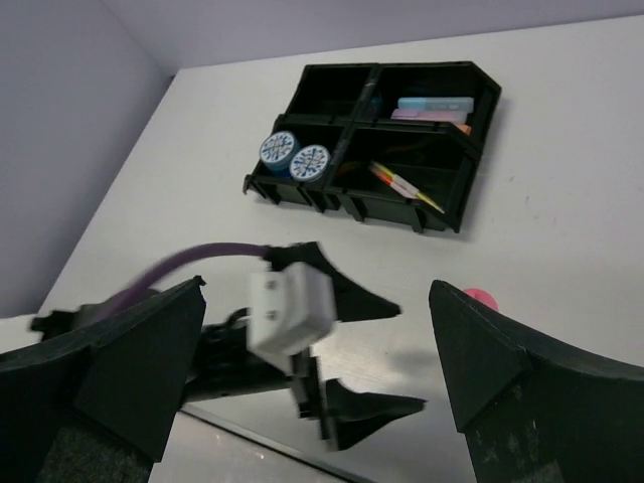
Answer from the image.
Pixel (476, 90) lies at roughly 571 mm from the camera.
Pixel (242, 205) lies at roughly 689 mm from the camera.
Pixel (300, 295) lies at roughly 221 mm from the camera.
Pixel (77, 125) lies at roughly 840 mm from the camera.
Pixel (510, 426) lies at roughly 82 mm from the camera.
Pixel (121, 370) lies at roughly 92 mm from the camera.
